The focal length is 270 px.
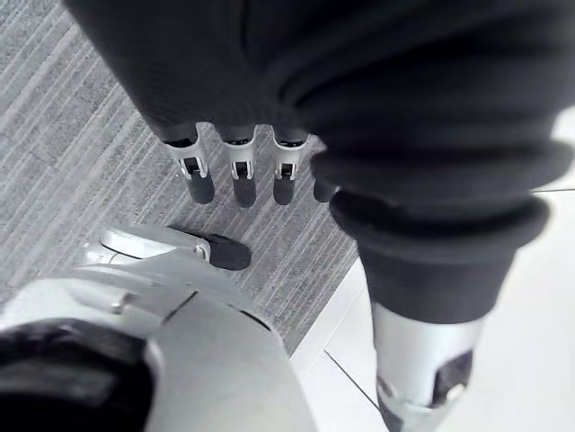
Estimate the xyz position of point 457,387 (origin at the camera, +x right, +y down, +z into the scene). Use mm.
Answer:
(46, 47, 78)

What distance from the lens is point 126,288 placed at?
101mm

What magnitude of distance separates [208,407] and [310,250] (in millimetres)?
532

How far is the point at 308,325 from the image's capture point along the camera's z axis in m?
0.625

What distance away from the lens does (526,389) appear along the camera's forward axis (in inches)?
11.43

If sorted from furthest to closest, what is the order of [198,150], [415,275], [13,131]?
[13,131] > [198,150] > [415,275]

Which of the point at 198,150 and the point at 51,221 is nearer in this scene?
the point at 198,150

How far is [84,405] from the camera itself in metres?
0.060

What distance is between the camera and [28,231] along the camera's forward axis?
480mm

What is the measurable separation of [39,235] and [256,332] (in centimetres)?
57.7

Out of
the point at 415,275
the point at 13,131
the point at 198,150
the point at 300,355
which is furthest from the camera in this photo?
the point at 300,355

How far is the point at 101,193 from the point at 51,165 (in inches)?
3.58

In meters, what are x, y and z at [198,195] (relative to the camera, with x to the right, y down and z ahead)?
(-0.072, -0.020, 0.199)

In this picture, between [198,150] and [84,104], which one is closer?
[198,150]

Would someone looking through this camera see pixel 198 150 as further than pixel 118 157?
No

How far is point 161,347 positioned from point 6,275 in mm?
636

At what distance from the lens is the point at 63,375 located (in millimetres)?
63

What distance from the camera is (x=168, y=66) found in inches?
2.59

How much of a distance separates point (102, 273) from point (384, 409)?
0.122 meters

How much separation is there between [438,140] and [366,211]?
0.020 metres

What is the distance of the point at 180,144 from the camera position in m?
0.141

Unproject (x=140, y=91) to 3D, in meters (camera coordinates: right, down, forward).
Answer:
(-0.046, -0.038, 0.080)

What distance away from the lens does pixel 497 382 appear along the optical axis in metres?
0.315
